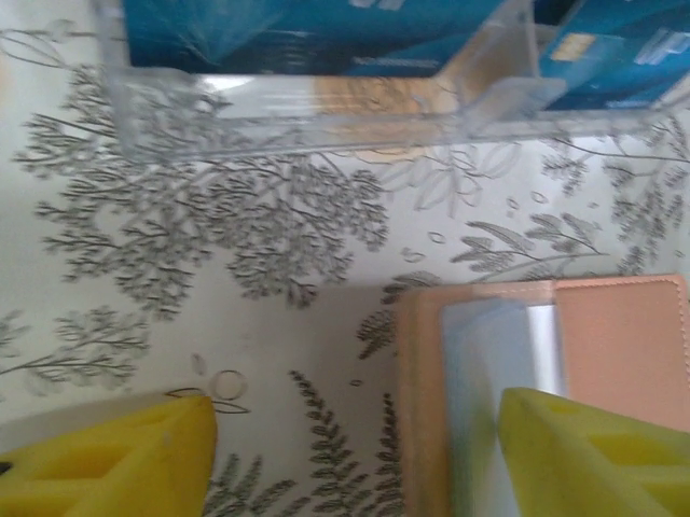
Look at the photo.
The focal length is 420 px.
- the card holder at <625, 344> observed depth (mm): 141
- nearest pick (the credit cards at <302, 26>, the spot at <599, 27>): credit cards at <302, 26>
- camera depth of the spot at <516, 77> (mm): 115
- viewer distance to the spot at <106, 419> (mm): 88
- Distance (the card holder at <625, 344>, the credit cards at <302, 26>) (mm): 140
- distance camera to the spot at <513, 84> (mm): 109
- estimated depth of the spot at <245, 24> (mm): 88
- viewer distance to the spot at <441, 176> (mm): 131
